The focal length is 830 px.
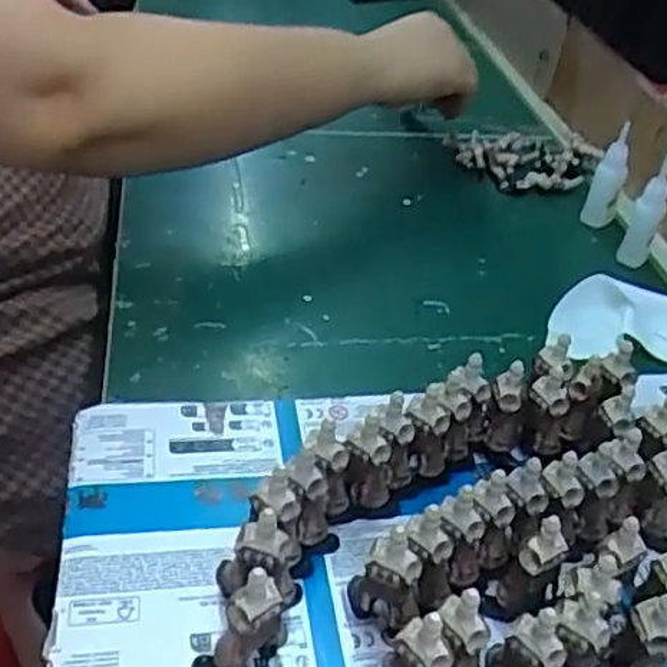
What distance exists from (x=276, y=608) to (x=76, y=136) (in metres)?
0.321

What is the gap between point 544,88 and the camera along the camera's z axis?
0.826m

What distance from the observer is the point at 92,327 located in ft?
2.318

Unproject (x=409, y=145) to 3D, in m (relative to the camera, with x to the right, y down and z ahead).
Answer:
(0.067, -0.166, 0.734)

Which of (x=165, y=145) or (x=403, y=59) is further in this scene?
(x=403, y=59)

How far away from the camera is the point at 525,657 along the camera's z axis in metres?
0.312

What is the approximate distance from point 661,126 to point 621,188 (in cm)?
5.5

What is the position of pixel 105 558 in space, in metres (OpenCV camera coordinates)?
(-0.103, 0.102, 0.372)

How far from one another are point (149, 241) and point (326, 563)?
0.293 meters

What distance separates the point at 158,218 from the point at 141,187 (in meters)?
0.025

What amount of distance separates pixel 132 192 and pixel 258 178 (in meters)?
0.111

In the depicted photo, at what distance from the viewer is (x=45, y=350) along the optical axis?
0.687 m

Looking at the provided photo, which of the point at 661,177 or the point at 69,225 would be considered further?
the point at 69,225

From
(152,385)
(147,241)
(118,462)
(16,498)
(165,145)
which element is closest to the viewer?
(118,462)

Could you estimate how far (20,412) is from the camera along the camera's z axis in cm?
67.1

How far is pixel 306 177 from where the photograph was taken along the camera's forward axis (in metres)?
0.677

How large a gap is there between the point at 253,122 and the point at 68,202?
267 mm

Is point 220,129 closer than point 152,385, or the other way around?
point 152,385

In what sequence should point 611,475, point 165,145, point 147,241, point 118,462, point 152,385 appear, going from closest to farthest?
point 611,475, point 118,462, point 152,385, point 165,145, point 147,241

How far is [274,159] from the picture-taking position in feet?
2.234

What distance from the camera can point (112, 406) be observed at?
1.470 ft

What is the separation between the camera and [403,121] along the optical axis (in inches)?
30.14

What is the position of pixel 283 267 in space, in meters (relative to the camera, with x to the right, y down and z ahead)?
(-0.036, -0.048, 0.600)
